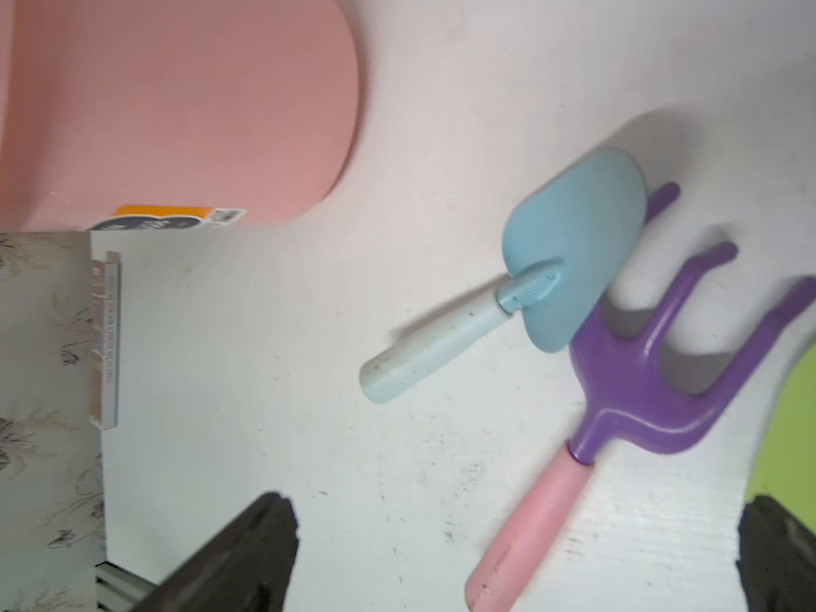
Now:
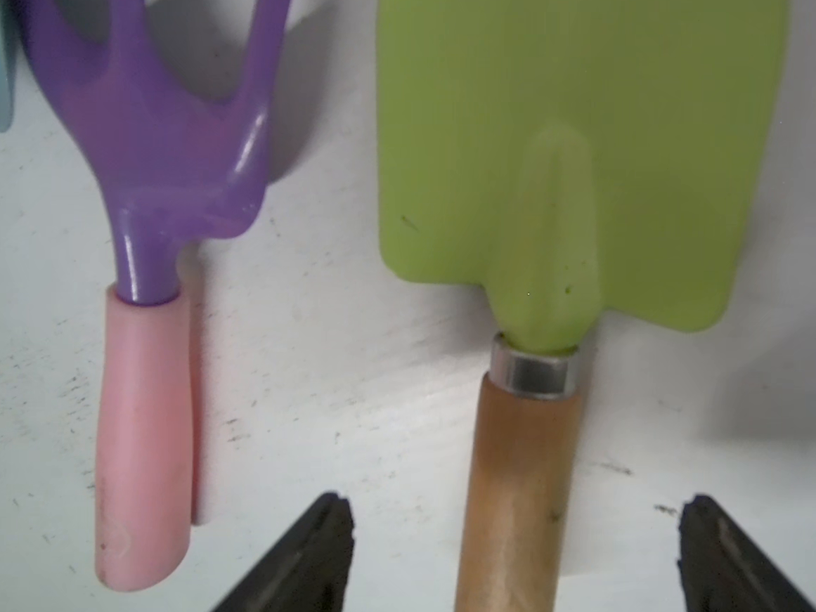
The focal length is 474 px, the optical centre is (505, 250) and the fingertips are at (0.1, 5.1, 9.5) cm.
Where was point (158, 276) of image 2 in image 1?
[594, 449]
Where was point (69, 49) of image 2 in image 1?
[600, 330]
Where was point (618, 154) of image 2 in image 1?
out of view
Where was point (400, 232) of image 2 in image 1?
[759, 491]
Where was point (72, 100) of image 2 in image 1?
[587, 349]
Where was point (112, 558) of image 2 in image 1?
[485, 597]
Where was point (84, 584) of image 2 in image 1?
[404, 595]
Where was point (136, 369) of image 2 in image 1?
[557, 493]
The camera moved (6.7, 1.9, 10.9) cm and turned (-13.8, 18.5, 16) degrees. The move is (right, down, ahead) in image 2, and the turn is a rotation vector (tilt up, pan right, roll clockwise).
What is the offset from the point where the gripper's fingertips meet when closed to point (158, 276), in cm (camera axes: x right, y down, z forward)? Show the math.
In image 1: (594, 449)
Lens distortion: small
Without the rotation = (594, 449) rotated by (13.8, -18.5, -16) degrees = (472, 314)
Disparity in x = 472 - 158 = 314 px
Pixels from centre = 472 - 505 = -33 px
Depth = (focal length * move right - pixels from centre * move ahead) / disparity = (474 * 6.7 - (-33) * 10.9) / 314 = (3175.8 - (-359.7)) / 314 = 3535.5 / 314 = 11.3 cm
Right of the camera = (x - centre x) * depth / focal length = (158 - 505) * 11.3 / 474 = -8.3 cm
Down from the camera = (y - centre y) * depth / focal length = (276 - 250) * 11.3 / 474 = 0.6 cm
Offset = (right, down, depth) - fingertips = (-8.3, 0.6, 11.3) - (0.1, 5.1, 9.5) = (-8.4, -4.5, 1.8) cm
Would closing now pinch that exact spot? no
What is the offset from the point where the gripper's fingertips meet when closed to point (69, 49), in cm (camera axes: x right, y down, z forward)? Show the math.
In image 1: (600, 330)
Lens distortion: small
Without the rotation = (600, 330) rotated by (13.8, -18.5, -16) degrees = (449, 208)
Disparity in x = 449 - 69 = 380 px
Pixels from centre = 449 - 505 = -56 px
Depth = (focal length * move right - pixels from centre * move ahead) / disparity = (474 * 6.7 - (-56) * 10.9) / 380 = (3175.8 - (-610.4)) / 380 = 3786.2 / 380 = 10.0 cm
Right of the camera ≈ -9.2 cm
Down from the camera ≈ -4.0 cm
Offset = (right, down, depth) - fingertips = (-9.2, -4.0, 10.0) - (0.1, 5.1, 9.5) = (-9.3, -9.1, 0.5) cm
Would closing now pinch that exact spot? no
